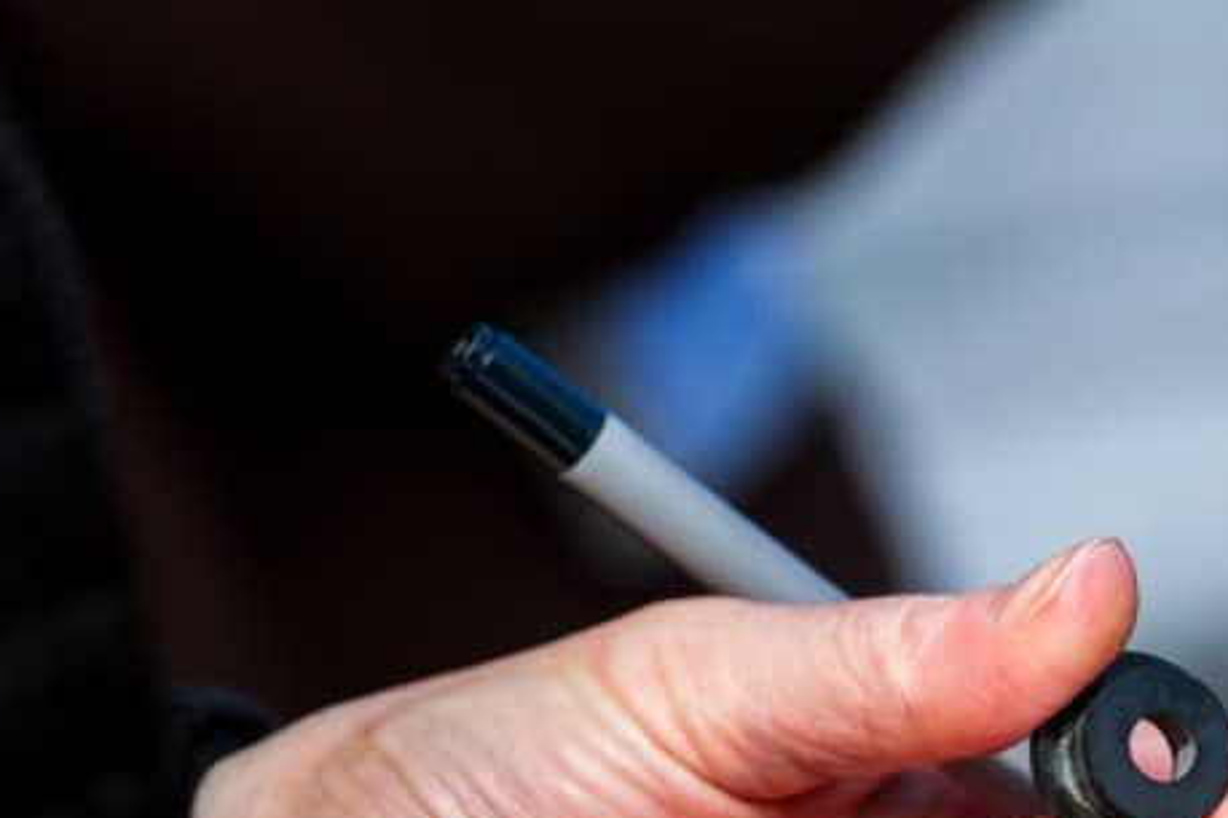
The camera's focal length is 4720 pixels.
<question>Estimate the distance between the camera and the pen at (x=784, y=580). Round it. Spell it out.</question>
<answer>Fifty-four centimetres</answer>
